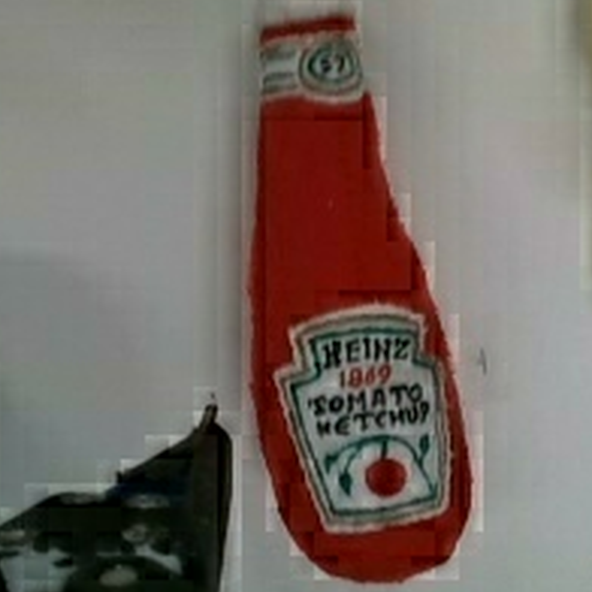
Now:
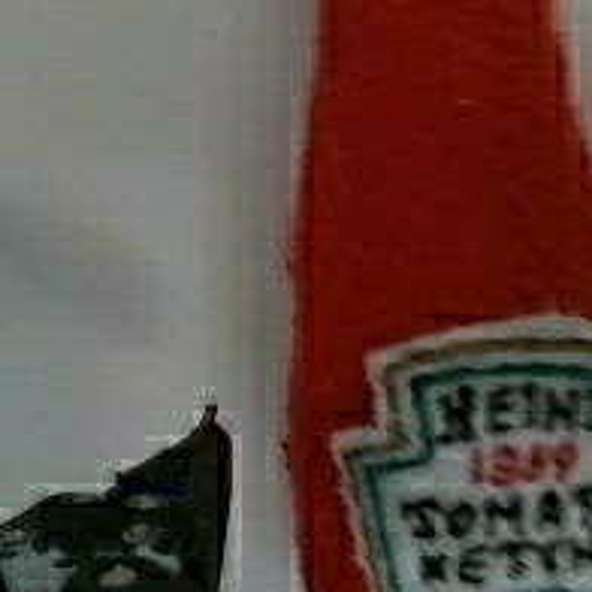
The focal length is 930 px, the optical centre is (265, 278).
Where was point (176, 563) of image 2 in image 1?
on the gripper
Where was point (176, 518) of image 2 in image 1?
on the gripper
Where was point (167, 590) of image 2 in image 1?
on the gripper
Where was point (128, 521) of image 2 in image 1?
on the gripper
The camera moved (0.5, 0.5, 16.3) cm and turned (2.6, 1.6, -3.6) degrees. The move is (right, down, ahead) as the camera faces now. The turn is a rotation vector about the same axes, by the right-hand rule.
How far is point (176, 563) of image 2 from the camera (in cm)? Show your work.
Match in image 1: it moves with the camera, so can't triangulate
Depth by eye: about 11.0 cm
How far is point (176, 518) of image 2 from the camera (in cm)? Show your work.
Match in image 1: it moves with the camera, so can't triangulate
Depth by eye: about 11.8 cm
